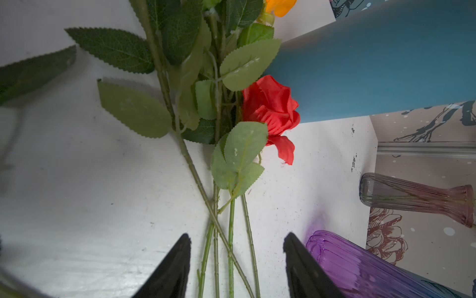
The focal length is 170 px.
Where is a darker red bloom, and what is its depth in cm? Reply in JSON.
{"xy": [270, 107], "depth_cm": 15.7}
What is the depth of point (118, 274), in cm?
12.2
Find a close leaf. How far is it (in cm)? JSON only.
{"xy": [118, 47], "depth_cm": 11.3}
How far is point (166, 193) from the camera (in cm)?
14.3
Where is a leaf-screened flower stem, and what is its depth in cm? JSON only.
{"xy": [252, 248], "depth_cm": 21.1}
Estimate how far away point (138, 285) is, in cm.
13.0
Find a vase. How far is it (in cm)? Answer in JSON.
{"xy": [387, 193], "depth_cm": 49.7}
